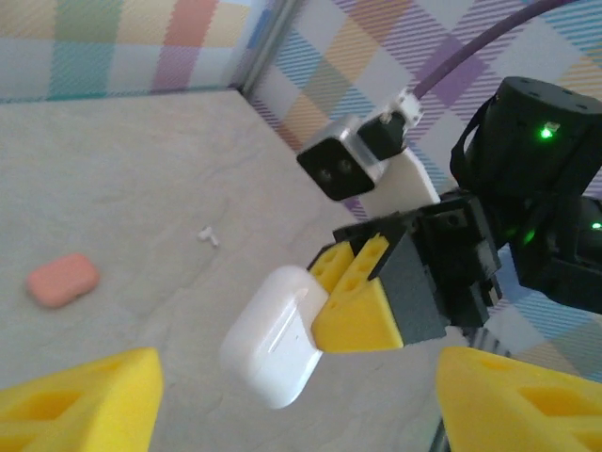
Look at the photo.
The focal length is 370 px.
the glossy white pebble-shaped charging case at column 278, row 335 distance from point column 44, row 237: 366 mm
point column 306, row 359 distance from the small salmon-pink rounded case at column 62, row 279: 313 mm
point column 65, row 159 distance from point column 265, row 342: 455 mm
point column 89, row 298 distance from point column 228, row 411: 189 mm
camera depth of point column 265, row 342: 152 mm
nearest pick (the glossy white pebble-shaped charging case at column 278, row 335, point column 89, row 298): The glossy white pebble-shaped charging case at column 278, row 335
